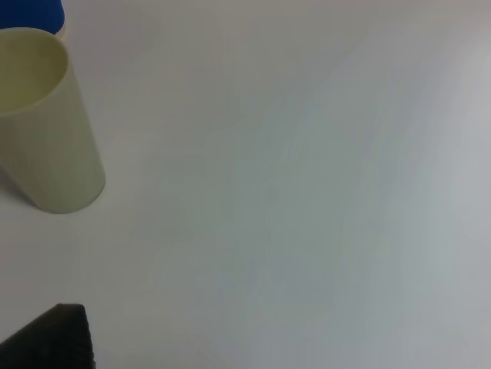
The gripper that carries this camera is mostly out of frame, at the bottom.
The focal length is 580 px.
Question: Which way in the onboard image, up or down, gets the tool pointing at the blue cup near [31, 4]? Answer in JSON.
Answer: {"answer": "up"}

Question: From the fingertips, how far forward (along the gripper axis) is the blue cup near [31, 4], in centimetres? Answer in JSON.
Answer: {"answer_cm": 36.5}

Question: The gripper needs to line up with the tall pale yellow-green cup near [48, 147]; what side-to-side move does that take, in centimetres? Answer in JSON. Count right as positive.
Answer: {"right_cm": -15.3}

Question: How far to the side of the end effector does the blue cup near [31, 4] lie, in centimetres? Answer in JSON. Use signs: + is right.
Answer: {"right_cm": -20.9}

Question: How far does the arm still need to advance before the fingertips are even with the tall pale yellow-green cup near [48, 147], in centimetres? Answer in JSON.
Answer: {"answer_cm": 22.9}

